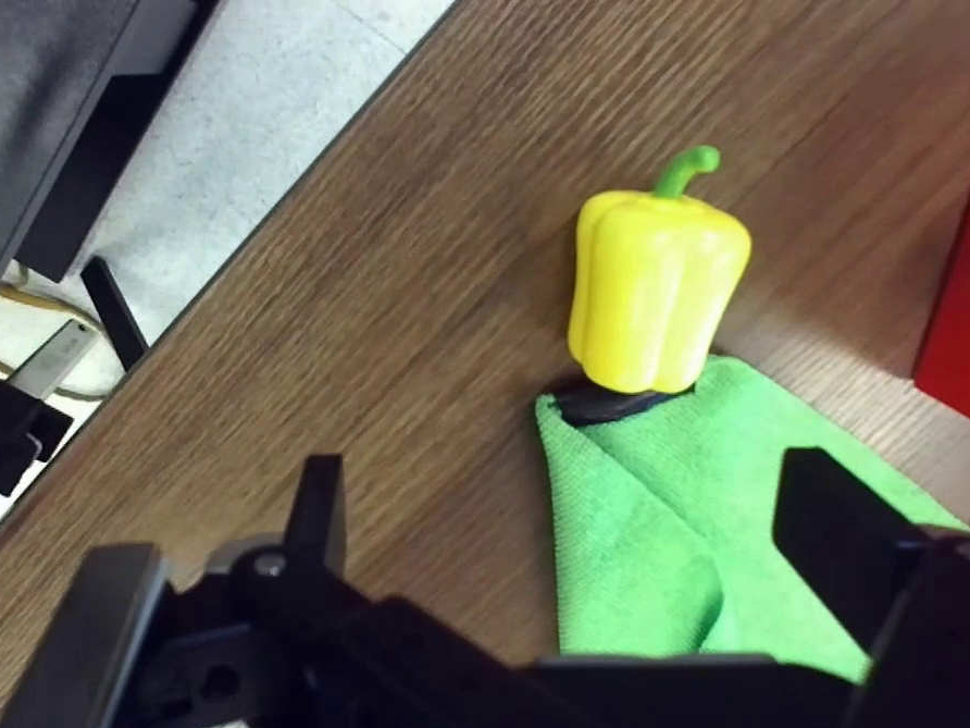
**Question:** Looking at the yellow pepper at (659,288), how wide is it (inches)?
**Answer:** 1.9

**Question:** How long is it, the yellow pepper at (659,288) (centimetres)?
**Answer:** 7.0

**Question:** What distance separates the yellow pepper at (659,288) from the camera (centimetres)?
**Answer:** 23.4

